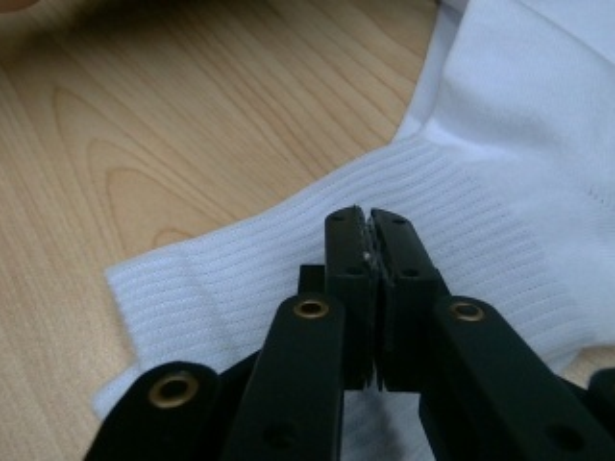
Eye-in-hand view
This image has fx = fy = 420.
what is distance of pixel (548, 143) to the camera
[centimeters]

13.2 cm.

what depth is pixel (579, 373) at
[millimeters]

93 mm.

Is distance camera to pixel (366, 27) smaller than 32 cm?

Yes.

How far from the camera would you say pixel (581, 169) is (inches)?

5.0 in.

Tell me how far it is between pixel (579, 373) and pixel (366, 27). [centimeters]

13.8 cm.

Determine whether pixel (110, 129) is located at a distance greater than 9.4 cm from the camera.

Yes.

